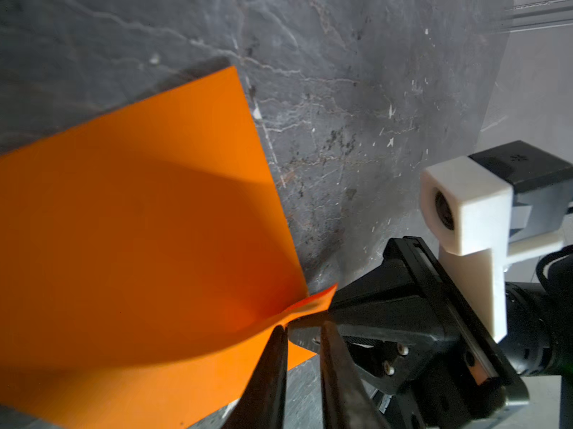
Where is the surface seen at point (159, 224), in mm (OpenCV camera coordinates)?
(-41, 3, 82)

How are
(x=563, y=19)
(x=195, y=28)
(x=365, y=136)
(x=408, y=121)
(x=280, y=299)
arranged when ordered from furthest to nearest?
(x=563, y=19) > (x=408, y=121) > (x=365, y=136) > (x=280, y=299) > (x=195, y=28)

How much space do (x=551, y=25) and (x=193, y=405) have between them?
856 millimetres

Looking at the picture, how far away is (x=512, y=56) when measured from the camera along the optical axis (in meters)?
0.514

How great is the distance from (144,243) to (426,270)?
0.151 metres

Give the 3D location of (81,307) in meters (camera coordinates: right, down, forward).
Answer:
(-0.057, 0.024, 0.073)

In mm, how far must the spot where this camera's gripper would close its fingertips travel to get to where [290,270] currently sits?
44

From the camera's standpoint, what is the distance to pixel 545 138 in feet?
1.611

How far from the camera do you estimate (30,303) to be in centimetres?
6.6

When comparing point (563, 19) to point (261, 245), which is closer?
point (261, 245)

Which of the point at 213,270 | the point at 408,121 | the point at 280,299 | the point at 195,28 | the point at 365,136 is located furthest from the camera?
the point at 408,121

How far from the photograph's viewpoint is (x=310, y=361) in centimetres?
19.5

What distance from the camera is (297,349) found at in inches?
6.26

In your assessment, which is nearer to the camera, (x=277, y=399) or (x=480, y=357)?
(x=277, y=399)

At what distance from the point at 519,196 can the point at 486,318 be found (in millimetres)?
67

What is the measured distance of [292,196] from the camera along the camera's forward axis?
125mm

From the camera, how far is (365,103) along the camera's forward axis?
14.8cm

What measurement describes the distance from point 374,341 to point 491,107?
69.0cm

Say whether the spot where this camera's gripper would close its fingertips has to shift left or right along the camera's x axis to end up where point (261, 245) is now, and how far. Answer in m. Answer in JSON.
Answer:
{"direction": "left", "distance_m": 0.018}

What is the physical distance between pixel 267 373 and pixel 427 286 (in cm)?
10.8

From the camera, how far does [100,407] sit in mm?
85

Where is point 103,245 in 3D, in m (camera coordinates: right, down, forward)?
(-0.052, 0.008, 0.073)

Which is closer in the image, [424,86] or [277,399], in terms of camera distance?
[277,399]

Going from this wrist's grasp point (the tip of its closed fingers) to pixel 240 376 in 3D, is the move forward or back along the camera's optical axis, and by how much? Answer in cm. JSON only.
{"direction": "forward", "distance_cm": 3.3}

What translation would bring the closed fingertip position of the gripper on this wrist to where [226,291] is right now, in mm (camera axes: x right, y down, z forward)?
(-32, -16, 12)

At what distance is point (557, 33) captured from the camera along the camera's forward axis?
46.1cm

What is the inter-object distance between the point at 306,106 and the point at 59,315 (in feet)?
0.362
